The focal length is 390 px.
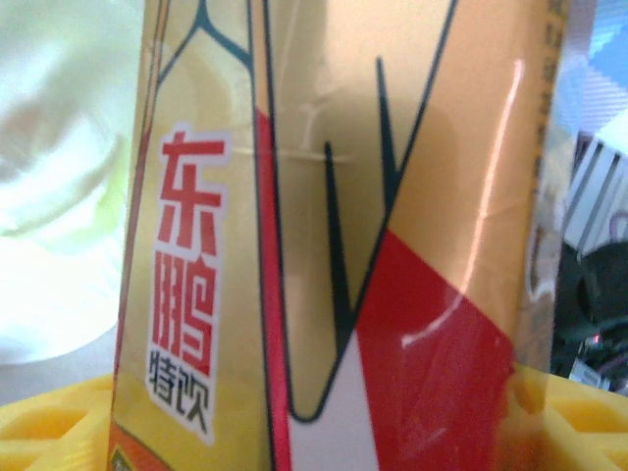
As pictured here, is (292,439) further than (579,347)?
No

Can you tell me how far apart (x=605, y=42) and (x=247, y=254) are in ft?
2.105

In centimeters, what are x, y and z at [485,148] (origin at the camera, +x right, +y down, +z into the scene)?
(2.3, -1.2, 5.0)

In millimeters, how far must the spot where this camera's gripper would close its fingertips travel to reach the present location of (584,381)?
465

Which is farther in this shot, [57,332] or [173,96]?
[57,332]

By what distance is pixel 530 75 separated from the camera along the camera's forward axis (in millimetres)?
49

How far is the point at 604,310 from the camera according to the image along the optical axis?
341 mm

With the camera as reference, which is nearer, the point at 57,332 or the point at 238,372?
the point at 238,372

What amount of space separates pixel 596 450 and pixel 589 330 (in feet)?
1.338

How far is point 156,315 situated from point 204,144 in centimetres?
2.8

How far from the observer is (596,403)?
2.68 inches

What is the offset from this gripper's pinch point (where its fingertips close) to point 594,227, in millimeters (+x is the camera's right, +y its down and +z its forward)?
(382, -48, 419)

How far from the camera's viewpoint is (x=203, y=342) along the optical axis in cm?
5.8

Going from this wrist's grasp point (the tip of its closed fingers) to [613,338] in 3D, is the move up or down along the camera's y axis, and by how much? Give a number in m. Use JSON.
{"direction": "down", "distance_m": 0.060}

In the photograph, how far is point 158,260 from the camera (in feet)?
0.203

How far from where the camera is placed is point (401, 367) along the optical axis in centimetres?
5.2

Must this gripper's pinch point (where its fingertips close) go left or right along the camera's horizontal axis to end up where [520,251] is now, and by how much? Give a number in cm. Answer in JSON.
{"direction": "right", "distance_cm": 2.8}

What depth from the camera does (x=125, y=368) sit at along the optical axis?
6.6 cm

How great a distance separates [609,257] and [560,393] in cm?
35.6

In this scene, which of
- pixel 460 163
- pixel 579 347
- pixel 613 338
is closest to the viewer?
pixel 460 163

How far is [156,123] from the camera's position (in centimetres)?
6.2

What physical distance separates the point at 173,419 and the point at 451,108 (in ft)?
0.202

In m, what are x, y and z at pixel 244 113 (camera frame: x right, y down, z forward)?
(-0.009, -0.018, 0.056)

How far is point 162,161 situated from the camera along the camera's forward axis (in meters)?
0.061

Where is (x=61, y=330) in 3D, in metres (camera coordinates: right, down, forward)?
(-0.201, 0.076, 0.310)

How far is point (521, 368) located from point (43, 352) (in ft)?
1.258

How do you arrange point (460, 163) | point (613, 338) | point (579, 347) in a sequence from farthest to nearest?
point (579, 347) → point (613, 338) → point (460, 163)
